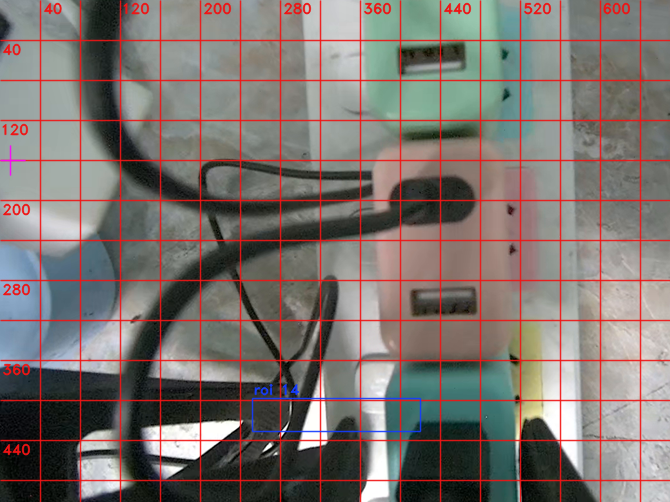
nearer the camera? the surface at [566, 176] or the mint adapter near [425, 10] mint adapter near [425, 10]
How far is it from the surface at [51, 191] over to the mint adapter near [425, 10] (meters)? 0.065
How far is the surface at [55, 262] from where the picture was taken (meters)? 0.169
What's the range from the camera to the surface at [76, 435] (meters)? 0.126
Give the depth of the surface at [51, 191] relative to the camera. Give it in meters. 0.076
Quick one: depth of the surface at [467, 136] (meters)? 0.081
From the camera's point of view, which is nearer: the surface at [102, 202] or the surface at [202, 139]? surface at [102, 202]
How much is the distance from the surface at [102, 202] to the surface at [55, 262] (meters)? 0.105
